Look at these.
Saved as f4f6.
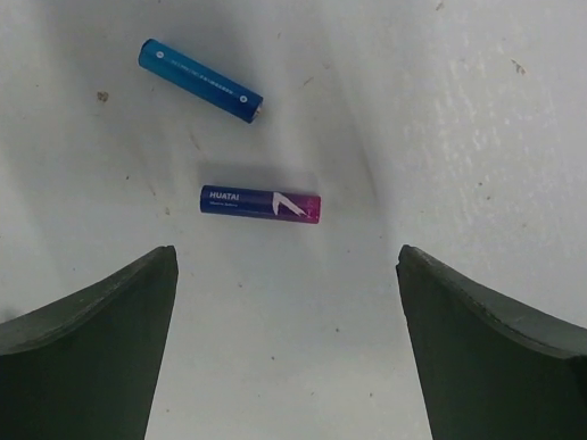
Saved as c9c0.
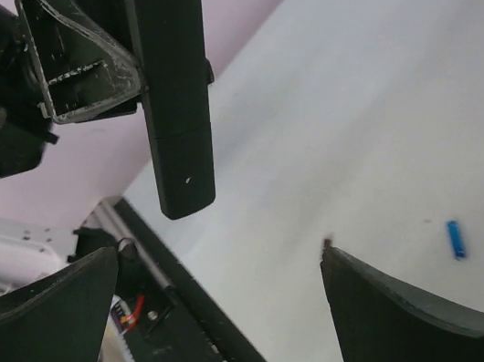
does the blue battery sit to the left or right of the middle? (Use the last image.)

right

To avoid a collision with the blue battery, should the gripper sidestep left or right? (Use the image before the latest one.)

right

